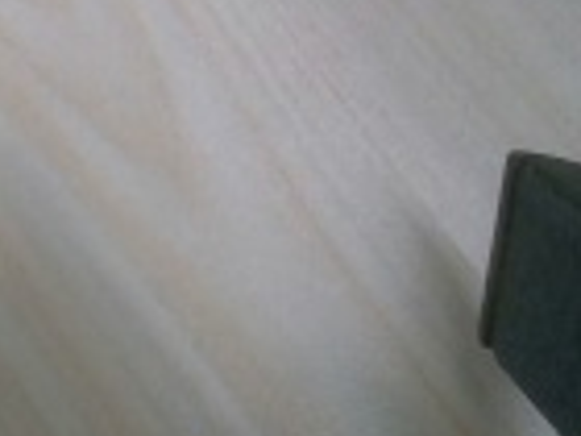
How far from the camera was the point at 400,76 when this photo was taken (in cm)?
12.7

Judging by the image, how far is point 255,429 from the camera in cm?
11.5

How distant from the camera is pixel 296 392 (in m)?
0.117

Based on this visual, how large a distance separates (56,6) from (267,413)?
63 mm

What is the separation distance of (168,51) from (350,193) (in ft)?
0.102

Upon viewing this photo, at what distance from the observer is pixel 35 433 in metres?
0.112

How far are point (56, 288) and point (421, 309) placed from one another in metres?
0.046

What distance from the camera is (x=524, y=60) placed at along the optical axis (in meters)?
0.129

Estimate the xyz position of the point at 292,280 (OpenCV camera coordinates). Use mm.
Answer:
(0, 8, 120)

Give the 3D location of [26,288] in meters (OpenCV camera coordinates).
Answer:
(-0.034, 0.010, 0.116)

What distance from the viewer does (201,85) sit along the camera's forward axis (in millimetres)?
124

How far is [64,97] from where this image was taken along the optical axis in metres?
0.122

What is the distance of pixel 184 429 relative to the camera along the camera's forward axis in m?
0.115

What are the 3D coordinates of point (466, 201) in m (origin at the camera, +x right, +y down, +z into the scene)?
(0.022, -0.002, 0.124)

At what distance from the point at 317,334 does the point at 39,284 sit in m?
0.036

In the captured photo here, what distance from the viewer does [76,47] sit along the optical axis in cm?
12.4

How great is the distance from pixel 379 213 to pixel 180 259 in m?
0.026
